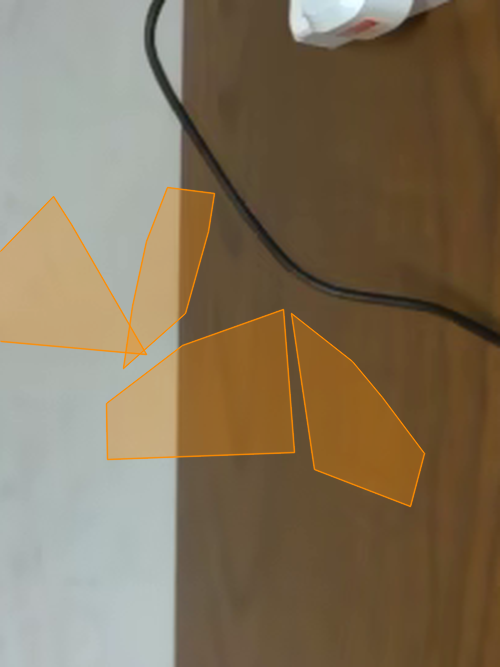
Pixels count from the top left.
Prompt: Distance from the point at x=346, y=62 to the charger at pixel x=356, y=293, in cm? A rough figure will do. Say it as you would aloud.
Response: Twelve centimetres.

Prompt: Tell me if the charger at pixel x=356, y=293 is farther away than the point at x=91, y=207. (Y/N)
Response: N.

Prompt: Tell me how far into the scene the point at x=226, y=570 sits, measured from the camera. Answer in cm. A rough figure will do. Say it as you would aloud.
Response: Fifty-six centimetres.

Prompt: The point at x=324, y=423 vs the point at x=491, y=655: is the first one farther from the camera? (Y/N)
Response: Y.

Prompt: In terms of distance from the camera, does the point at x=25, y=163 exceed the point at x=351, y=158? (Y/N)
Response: Y.

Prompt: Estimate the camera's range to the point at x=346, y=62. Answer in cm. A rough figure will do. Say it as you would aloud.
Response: Forty-one centimetres.

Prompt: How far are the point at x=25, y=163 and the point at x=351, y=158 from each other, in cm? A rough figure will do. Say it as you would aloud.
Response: Twenty-six centimetres.

